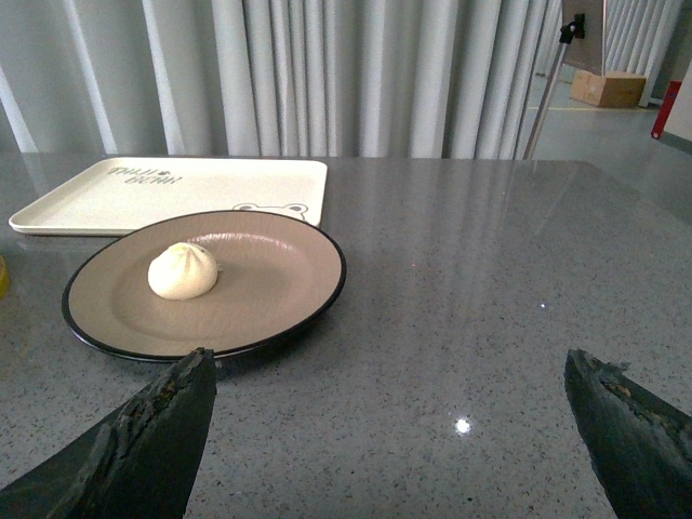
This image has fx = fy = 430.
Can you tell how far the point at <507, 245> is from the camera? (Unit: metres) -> That's 0.509 metres.
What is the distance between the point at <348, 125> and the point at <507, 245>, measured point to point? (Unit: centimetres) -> I'd say 41.4 centimetres.
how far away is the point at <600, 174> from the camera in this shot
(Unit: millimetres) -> 733 millimetres.
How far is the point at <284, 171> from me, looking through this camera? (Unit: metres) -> I'd say 0.709 metres.
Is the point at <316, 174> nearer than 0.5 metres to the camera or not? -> nope
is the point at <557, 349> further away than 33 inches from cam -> nope
